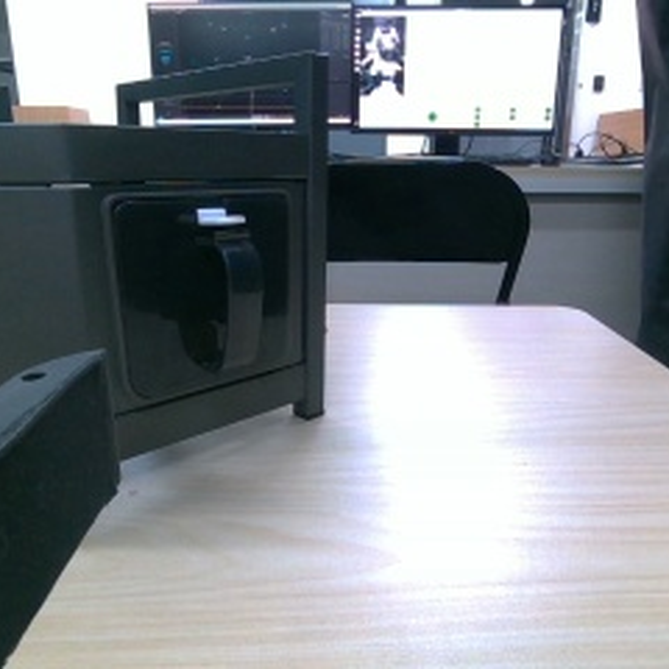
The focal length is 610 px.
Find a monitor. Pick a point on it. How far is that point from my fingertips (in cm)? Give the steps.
Where the fingertips would meet: at (392, 370), depth ~ 11.2 cm
Monitor: at (458, 62), depth ~ 176.3 cm
Forward = object depth - fingertip depth = 176.3 - 11.2 = 165.1 cm
Right of the fingertips ~ 32.4 cm
Down from the fingertips ~ -79.9 cm
Straight-line distance = sqrt(forward**2 + right**2 + down**2) = sqrt(165.1**2 + 32.4**2 + (-79.9)**2) = 186.3 cm
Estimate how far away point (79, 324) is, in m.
0.152
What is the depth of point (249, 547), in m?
0.146
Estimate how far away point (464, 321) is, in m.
0.354
